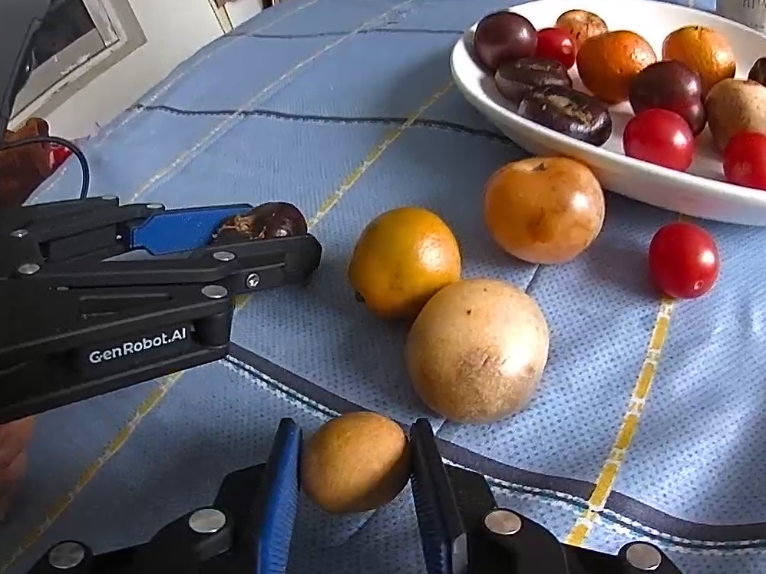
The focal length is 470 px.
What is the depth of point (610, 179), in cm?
15.3
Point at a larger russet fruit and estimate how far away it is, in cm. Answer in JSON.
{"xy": [477, 350], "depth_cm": 12.3}
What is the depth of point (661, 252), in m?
0.139
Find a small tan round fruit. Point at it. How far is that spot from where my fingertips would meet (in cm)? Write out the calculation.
Where the fingertips would meet: pixel (360, 444), depth ≈ 12.9 cm
Small tan round fruit: pixel (354, 460), depth ≈ 10.9 cm
Forward = object depth - fingertip depth = 10.9 - 12.9 = -2.0 cm
Right of the fingertips ≈ -0.2 cm
Down from the fingertips ≈ -0.1 cm
Distance = √(forward² + right² + down²) = √((-2.0)² + (-0.2)² + (-0.1)²) = 2.0 cm
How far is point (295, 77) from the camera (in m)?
0.361
